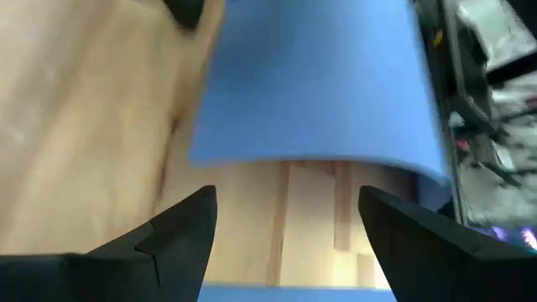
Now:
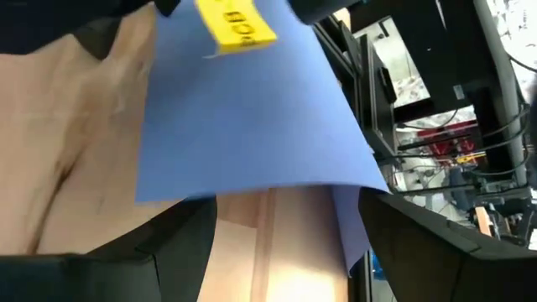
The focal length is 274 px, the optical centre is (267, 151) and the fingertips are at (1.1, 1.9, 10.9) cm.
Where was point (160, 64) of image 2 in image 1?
[228, 29]
